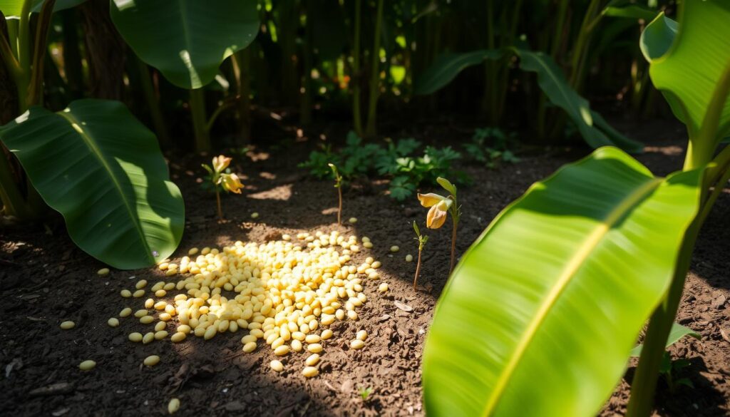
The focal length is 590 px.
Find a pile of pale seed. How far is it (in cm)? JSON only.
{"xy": [262, 295], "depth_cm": 70.5}
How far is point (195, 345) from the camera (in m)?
0.642
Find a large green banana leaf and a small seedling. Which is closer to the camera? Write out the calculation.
Large green banana leaf: pixel (545, 80), depth ≈ 96.6 cm
Small seedling: pixel (443, 212), depth ≈ 61.7 cm
Depths: 61.7 < 96.6
Closer: small seedling
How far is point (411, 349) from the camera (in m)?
0.631
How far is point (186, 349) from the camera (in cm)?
63.5
